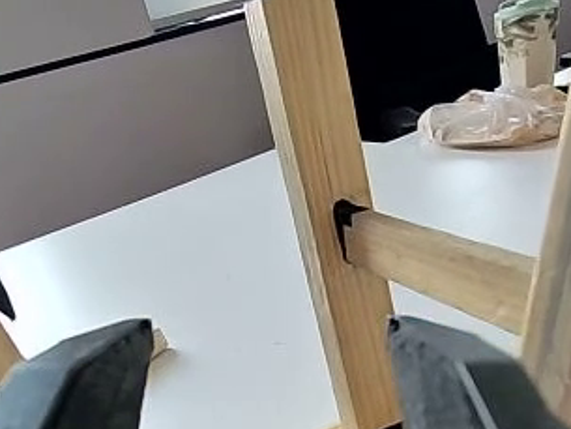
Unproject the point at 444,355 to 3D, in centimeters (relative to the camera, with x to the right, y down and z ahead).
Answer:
(2.2, 1.9, 7.5)

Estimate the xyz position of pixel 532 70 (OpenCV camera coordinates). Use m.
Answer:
(0.356, -0.204, 0.856)

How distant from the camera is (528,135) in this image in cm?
72.5

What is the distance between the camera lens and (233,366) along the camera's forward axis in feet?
1.325

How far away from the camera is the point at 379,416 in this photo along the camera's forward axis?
0.877 feet

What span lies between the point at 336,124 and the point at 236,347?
0.772ft

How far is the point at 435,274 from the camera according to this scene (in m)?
0.213

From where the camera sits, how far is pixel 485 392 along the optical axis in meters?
0.066

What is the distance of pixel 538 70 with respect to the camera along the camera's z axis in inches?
33.70

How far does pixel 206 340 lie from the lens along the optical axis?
17.59 inches

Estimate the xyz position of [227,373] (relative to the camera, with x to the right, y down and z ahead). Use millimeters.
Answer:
(-42, 114, 397)

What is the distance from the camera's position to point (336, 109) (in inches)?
9.73

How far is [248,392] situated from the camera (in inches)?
14.59
